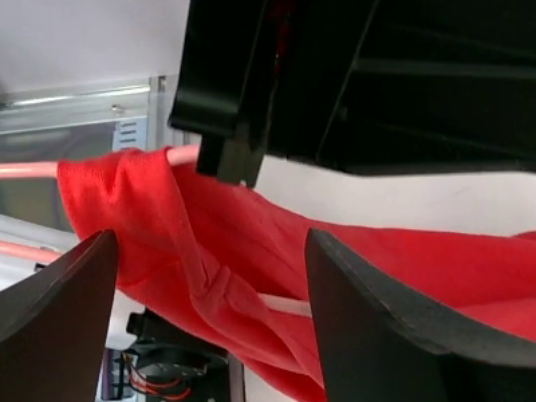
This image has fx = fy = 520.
the red garment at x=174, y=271 lateral offset from jaws ... left 0.01m
